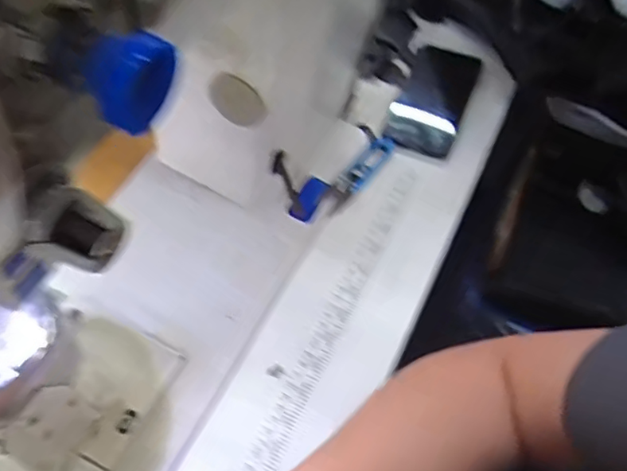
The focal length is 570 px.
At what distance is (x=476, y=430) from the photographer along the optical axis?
1.155ft

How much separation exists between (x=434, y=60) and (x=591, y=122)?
0.220 meters

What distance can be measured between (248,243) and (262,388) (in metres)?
0.137

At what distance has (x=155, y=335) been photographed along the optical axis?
0.472 m

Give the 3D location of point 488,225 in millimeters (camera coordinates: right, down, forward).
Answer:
(210, -12, 686)

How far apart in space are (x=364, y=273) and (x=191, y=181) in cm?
19.0

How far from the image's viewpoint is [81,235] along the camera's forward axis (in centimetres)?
16.7

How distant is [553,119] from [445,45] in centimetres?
19.8

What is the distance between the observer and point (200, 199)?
1.805 feet

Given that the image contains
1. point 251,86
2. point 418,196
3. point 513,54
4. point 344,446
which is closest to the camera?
point 344,446

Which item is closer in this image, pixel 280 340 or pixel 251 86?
pixel 251 86

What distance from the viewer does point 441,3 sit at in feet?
2.852

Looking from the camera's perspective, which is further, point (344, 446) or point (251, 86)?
point (251, 86)

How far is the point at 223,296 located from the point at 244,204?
9.7 cm

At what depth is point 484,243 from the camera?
0.697m

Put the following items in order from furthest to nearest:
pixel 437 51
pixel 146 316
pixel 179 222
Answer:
pixel 437 51 > pixel 179 222 > pixel 146 316

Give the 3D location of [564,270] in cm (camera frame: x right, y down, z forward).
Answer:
(30.8, 4.2, 70.3)

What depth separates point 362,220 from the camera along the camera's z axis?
0.573 meters

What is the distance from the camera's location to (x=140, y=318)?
0.476 meters

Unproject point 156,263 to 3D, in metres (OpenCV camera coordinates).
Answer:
(-0.138, 0.025, 0.502)

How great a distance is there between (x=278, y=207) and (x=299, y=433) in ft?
0.681

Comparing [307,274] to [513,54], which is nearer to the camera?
[307,274]

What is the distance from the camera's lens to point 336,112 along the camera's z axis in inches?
25.71
